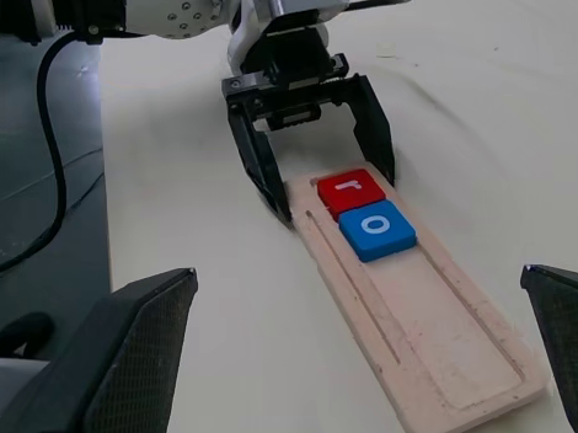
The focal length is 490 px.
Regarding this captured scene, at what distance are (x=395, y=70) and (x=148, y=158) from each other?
0.19m

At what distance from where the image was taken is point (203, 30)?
314 mm

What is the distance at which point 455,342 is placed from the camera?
0.655 ft

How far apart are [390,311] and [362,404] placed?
0.04 metres

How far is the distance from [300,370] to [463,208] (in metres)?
0.13

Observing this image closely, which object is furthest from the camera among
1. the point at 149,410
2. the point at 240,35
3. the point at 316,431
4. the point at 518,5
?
the point at 518,5

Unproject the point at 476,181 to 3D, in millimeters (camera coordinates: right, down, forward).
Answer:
(107, -20, 273)

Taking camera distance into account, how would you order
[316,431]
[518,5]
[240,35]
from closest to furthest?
[316,431]
[240,35]
[518,5]

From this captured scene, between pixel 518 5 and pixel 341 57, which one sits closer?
pixel 341 57

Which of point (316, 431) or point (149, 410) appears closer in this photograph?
point (149, 410)

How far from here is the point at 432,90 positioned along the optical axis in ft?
1.13

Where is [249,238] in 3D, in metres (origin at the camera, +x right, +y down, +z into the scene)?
(-0.022, 0.012, 0.270)

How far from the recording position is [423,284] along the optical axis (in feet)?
0.74

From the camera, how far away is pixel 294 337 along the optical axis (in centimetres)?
22.0

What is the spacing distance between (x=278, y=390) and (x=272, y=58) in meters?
0.17

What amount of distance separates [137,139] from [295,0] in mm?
174

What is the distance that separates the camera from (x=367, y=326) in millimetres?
212

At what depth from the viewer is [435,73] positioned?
0.36 metres

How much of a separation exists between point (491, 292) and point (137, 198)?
0.700 ft

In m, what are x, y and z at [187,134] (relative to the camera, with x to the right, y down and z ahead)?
(-0.071, -0.058, 0.349)

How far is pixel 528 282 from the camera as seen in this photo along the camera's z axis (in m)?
0.10

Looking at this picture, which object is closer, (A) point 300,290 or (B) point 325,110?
(A) point 300,290

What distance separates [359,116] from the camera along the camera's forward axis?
294mm
